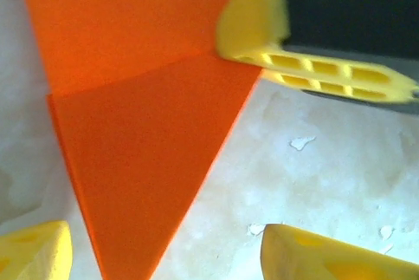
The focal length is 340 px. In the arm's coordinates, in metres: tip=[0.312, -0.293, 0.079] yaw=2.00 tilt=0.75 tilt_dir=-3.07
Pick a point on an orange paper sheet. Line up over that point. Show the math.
Orange paper sheet: at (135, 17)
Where the gripper would land: (150, 234)
Error right in the image ≈ -0.004 m
Error up in the image ≈ 0.082 m
Image right, in the arm's axes = (cos(yaw), sin(yaw)) = (cos(2.00), sin(2.00)) = (-0.416, 0.909)
Image up, in the arm's axes = (-sin(yaw), cos(yaw)) = (-0.909, -0.416)
Move = error right * image right + error up * image up = -0.004 * (-0.416, 0.909) + 0.082 * (-0.909, -0.416) = (-0.073, -0.038) m
Target = tip + move = (0.312, -0.293) + (-0.073, -0.038) = (0.239, -0.331) m
Distance to move = sqrt((-0.073)^2 + (-0.038)^2) = 0.082 m
Lined up already (within 0.02 m)? 0.082 >= 0.02, so no
